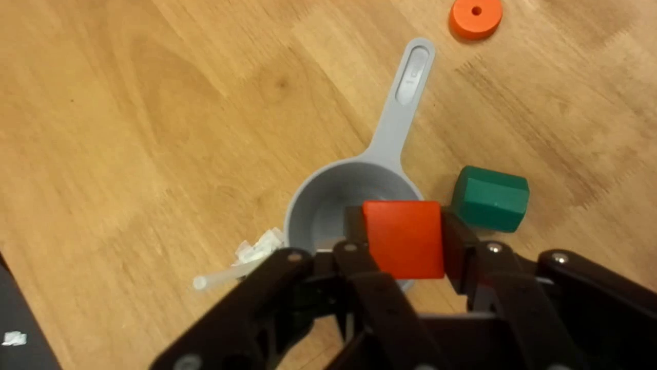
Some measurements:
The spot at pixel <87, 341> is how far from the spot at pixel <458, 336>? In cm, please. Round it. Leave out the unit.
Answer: 30
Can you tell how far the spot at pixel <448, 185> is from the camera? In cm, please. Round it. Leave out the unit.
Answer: 27
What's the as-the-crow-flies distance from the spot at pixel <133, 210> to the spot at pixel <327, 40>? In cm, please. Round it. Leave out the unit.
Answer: 21
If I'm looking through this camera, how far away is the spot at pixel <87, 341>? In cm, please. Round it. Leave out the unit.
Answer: 29
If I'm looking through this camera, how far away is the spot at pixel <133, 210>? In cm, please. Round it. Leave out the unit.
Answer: 30
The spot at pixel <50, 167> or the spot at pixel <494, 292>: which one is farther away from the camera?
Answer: spot at pixel <50, 167>
